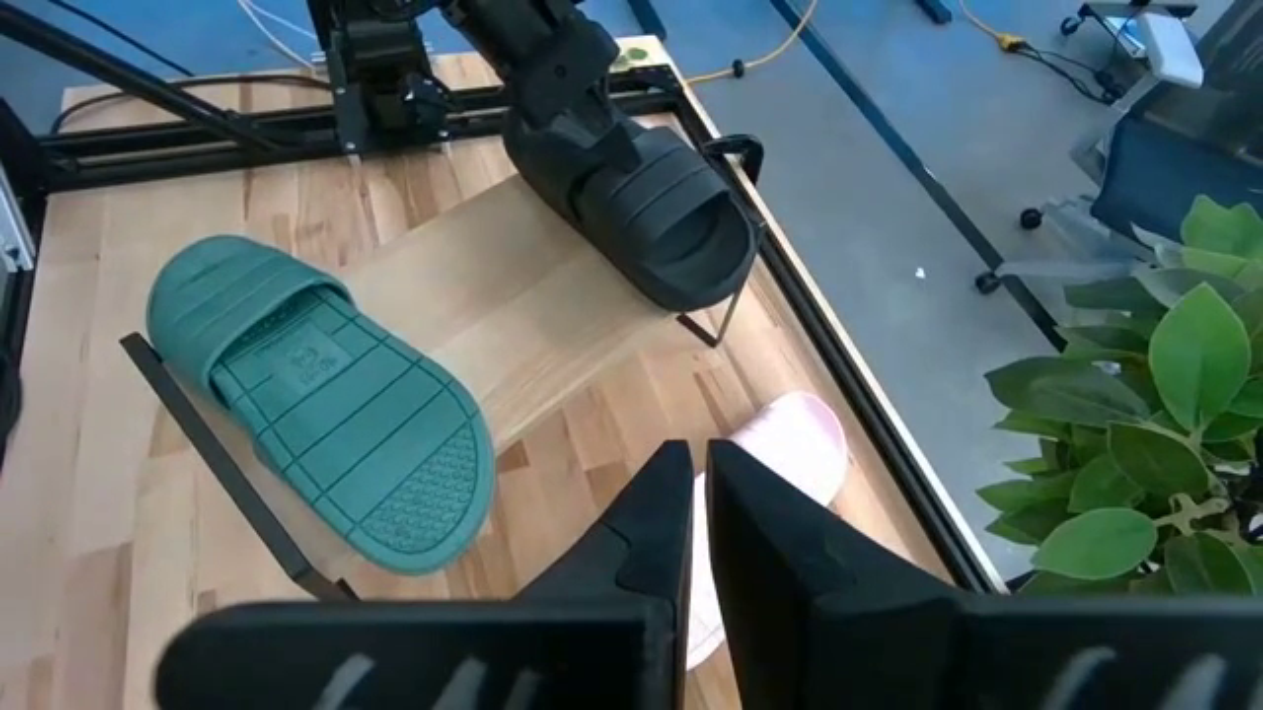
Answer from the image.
**Question:** Hey, which is nearer the camera, the green slide at 362,421 or the pink slide at 792,436?
**Answer:** The green slide.

**Question:** the green slide at 362,421, width
**Answer:** Roughly 0.095m.

